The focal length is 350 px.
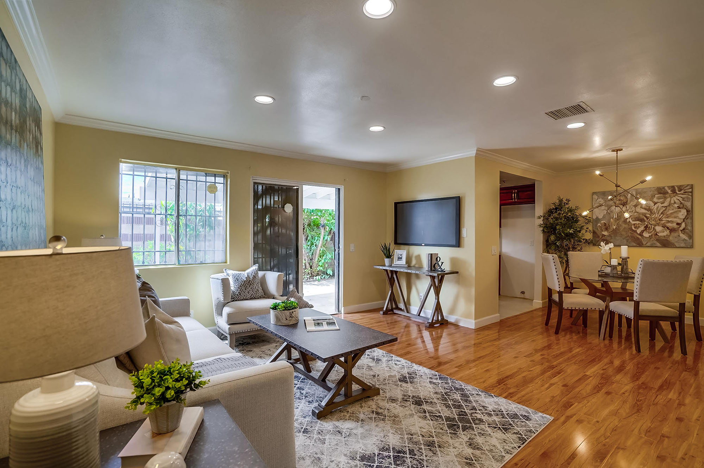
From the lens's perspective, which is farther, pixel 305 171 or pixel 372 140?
pixel 305 171

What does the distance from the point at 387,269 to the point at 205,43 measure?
404cm

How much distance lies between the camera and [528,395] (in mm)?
2801

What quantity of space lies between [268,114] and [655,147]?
16.0 feet

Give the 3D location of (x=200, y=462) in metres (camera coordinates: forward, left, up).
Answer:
(1.03, 0.45, -0.68)

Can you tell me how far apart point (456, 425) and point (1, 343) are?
8.06 ft

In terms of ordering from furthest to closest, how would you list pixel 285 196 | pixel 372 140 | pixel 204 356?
pixel 285 196
pixel 372 140
pixel 204 356

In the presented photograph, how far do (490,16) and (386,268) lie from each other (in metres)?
4.02

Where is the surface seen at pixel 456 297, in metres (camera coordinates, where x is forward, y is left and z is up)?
(5.04, -1.52, -0.92)

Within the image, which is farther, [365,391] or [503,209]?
[503,209]

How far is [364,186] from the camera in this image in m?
5.92

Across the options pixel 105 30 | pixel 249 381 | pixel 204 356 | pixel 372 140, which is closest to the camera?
pixel 249 381

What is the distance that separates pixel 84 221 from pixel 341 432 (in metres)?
3.31

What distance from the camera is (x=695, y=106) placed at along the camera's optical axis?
3053 millimetres

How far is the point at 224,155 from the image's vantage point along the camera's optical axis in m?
4.49

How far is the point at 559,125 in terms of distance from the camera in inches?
142

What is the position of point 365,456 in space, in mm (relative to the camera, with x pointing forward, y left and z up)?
(2033, -82, -1312)

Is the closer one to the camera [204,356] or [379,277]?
[204,356]

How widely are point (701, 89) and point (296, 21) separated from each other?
3135 millimetres

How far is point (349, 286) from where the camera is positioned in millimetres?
5723

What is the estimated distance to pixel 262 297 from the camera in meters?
4.27

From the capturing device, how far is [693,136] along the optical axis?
3969mm

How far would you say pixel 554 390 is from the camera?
2895 mm
